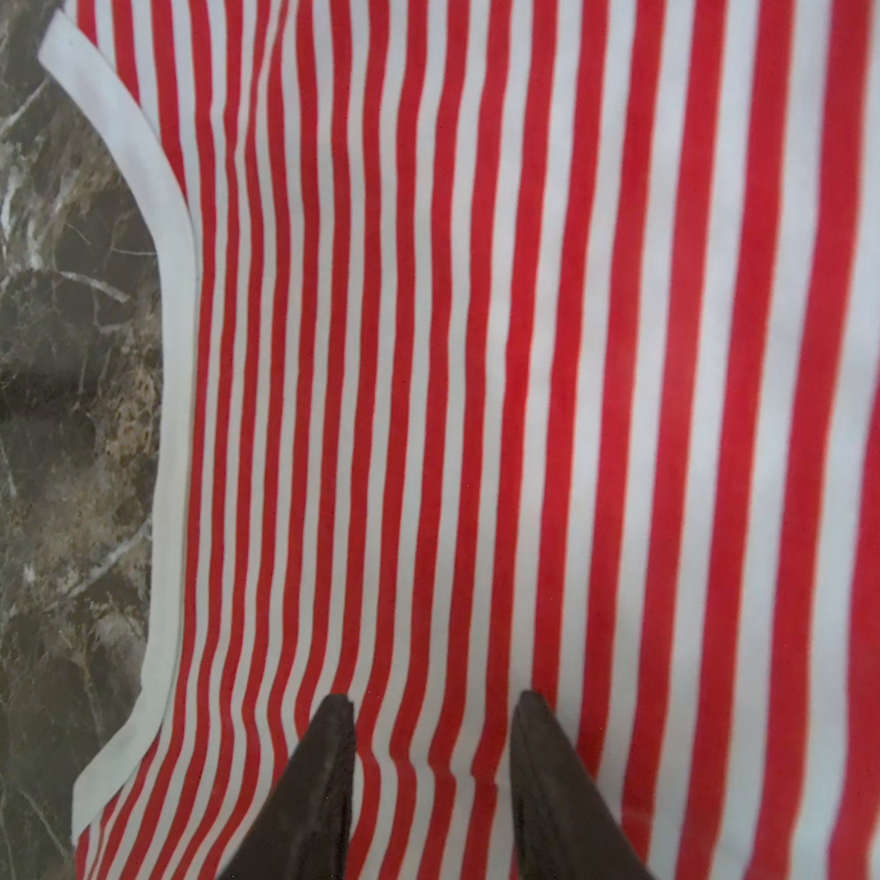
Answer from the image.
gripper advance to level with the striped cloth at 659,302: 0.028 meters.
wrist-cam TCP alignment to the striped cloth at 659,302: Right by 0.042 meters, then up by 0.068 meters.
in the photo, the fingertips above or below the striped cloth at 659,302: Below.
